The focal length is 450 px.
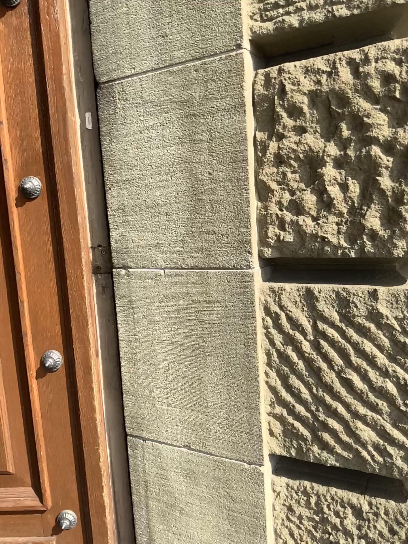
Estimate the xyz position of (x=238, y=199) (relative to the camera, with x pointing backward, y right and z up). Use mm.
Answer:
(-1098, 84, 160)

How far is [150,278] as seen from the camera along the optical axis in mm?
1253

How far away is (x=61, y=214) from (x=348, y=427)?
36.8 inches

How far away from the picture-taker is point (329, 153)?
100cm

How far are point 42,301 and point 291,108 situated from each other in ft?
2.92

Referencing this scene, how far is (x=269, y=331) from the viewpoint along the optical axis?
112 centimetres

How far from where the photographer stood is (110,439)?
142 cm

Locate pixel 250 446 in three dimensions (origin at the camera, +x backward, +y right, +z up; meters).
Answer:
(-1.18, 0.12, -0.47)

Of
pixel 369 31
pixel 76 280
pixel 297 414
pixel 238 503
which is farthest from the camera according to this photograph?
pixel 76 280

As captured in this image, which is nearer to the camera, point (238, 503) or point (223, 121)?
point (223, 121)

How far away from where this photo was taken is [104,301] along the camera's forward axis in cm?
139

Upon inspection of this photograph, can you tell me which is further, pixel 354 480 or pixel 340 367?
pixel 354 480

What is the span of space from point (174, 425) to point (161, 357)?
0.20 meters

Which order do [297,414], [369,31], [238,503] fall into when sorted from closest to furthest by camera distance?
[369,31] → [297,414] → [238,503]

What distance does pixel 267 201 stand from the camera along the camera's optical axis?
108cm

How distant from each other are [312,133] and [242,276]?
369mm

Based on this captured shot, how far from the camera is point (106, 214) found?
1.32 metres

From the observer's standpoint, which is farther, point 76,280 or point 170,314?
point 76,280

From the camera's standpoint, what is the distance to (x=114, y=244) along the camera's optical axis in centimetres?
130

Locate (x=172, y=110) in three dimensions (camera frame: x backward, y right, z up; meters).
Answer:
(-1.15, -0.08, 0.39)

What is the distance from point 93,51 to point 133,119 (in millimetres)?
231

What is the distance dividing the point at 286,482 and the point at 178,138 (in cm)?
93

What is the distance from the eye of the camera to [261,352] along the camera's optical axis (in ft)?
3.74
